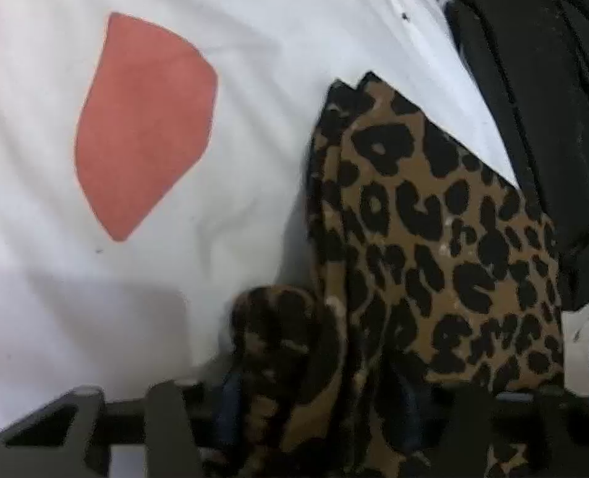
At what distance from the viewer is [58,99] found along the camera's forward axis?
0.135m

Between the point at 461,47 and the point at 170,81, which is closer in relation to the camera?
the point at 170,81

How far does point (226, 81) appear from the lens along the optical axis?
177mm

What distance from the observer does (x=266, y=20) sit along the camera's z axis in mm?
195

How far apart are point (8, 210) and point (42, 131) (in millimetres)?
29

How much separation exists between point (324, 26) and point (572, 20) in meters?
0.316

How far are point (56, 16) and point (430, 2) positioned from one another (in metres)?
0.236

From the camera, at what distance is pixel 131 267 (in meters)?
0.143

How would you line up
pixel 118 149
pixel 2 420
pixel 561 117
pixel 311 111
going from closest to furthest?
pixel 2 420 < pixel 118 149 < pixel 311 111 < pixel 561 117

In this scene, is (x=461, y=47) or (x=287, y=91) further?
(x=461, y=47)

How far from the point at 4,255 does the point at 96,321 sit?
0.117 feet

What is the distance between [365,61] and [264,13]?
6.0 centimetres

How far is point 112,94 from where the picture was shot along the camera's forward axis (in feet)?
0.484

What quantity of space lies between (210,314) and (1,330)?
0.072m

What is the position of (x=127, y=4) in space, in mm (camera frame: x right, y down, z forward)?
(-67, -93, 156)

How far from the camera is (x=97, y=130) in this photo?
142 mm

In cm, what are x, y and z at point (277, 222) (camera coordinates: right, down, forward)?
(-0.7, -0.7, 18.0)

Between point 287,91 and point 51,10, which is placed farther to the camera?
point 287,91

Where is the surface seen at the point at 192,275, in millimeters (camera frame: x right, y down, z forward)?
(-35, 12, 155)

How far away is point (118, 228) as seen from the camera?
0.466 ft

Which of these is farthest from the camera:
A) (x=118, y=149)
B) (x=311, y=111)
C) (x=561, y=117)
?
(x=561, y=117)

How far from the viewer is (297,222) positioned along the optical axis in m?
0.185

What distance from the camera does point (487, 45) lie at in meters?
0.272
